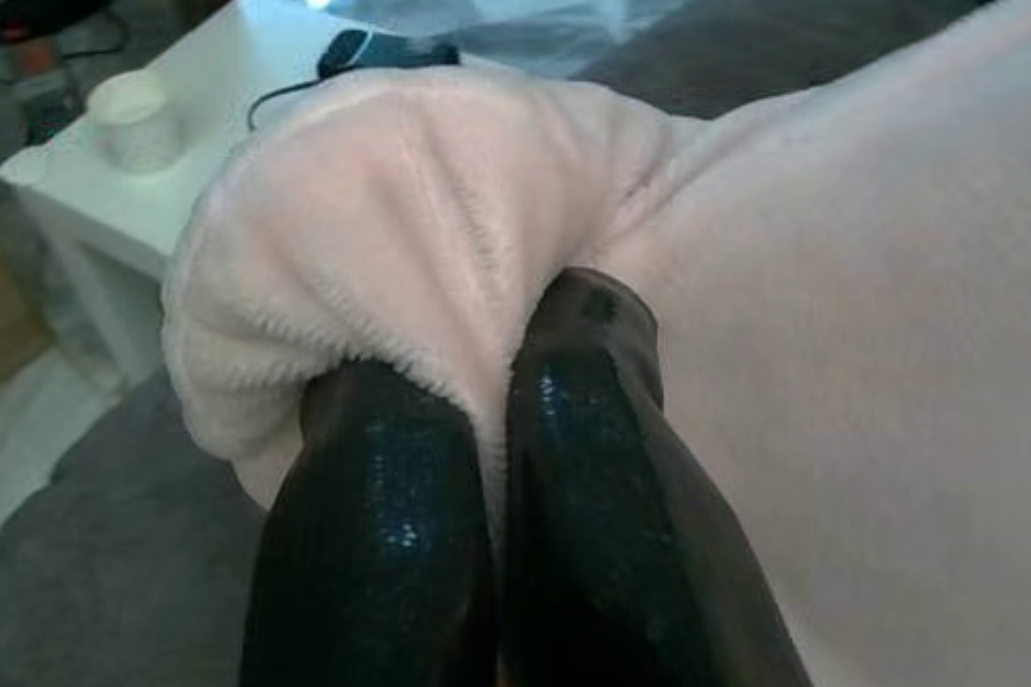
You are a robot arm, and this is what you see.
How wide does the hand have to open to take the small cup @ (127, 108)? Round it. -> 6 cm
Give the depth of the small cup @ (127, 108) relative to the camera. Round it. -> 70 cm
